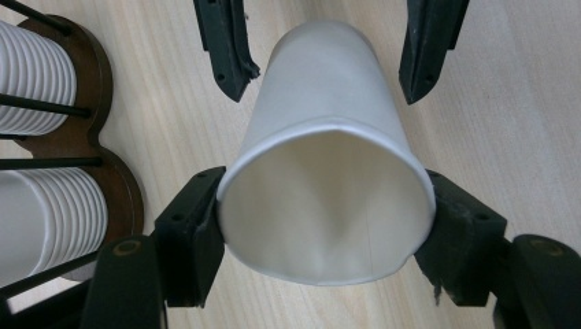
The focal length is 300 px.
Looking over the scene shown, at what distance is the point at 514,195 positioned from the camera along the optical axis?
170 millimetres

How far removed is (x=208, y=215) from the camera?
0.241 ft

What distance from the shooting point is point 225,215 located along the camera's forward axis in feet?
0.252

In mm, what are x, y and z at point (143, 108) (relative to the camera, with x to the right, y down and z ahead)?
(-109, -41, 219)

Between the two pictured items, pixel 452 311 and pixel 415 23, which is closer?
pixel 415 23

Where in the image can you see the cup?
(329, 156)

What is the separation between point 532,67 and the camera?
16.7 centimetres

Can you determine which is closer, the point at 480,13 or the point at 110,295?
the point at 110,295

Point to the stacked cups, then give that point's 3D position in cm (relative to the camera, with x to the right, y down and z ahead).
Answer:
(34,81), at (-16.4, -5.3, 19.0)

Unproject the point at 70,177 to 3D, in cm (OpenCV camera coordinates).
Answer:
(-15.0, 0.9, 20.1)

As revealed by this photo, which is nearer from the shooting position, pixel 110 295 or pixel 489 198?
pixel 110 295

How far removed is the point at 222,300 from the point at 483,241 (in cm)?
19.3

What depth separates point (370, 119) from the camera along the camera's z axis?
0.215 ft

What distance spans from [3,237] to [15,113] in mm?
82

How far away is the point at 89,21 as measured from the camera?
0.741 feet

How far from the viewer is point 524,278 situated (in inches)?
2.17

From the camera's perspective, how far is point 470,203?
0.069 metres

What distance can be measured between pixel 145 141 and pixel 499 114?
234 mm

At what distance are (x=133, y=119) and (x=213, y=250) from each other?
0.601 ft
